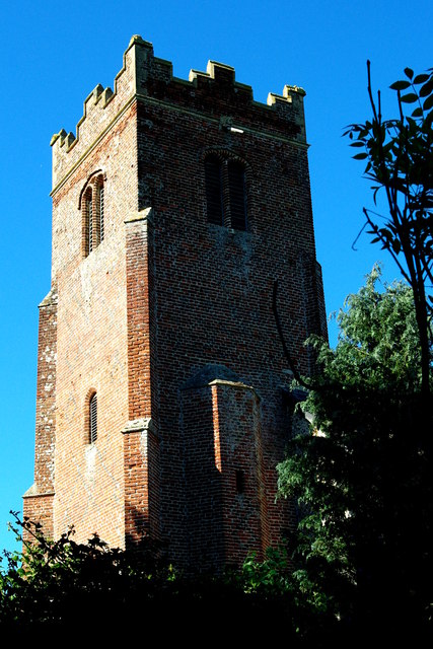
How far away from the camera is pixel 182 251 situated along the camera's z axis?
73.7 feet

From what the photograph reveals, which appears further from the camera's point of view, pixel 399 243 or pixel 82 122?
pixel 82 122

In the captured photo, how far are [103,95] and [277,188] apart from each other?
4723 mm

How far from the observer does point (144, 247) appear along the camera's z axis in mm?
21719

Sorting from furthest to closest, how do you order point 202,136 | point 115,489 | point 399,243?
point 202,136, point 115,489, point 399,243

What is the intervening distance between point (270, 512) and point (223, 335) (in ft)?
12.9

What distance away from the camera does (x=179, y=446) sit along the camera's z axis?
20.5 m

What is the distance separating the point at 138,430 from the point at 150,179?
19.6ft

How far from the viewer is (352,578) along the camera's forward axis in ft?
53.1

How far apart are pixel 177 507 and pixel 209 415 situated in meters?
1.94

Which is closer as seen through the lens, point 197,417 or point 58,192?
point 197,417

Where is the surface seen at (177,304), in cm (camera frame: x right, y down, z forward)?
(-82, -42, 2184)

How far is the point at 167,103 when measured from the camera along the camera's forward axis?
2372 centimetres

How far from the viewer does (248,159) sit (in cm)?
2455

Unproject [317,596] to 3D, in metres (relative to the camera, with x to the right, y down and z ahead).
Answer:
(1.65, 4.42, 16.73)

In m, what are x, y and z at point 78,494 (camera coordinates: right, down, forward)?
(-2.94, 3.62, 21.97)

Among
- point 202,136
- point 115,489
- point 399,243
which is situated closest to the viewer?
point 399,243

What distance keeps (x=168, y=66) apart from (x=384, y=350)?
941cm

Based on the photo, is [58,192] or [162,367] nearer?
[162,367]

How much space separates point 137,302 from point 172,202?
2809 millimetres

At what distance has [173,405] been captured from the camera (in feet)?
68.4

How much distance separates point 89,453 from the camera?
862 inches

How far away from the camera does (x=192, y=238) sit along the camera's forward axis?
22.8 meters
